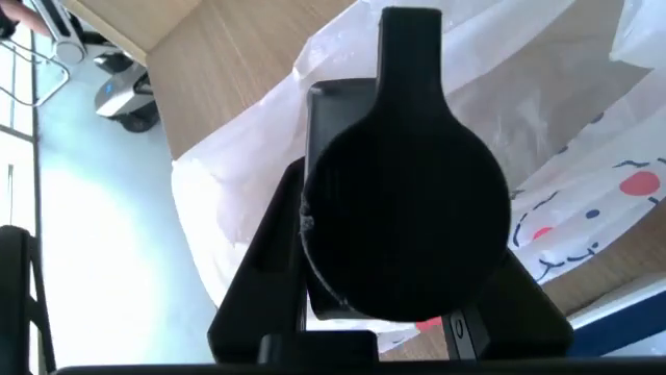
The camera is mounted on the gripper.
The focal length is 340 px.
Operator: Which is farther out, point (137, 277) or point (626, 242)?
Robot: Point (137, 277).
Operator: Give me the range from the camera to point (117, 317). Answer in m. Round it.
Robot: About 1.4 m.
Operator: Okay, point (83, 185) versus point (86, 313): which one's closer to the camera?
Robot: Point (86, 313).
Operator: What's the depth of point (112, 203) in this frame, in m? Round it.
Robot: About 1.6 m.
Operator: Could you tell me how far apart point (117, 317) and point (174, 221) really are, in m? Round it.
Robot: About 0.4 m.
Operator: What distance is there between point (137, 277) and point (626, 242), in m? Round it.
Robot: About 1.6 m.
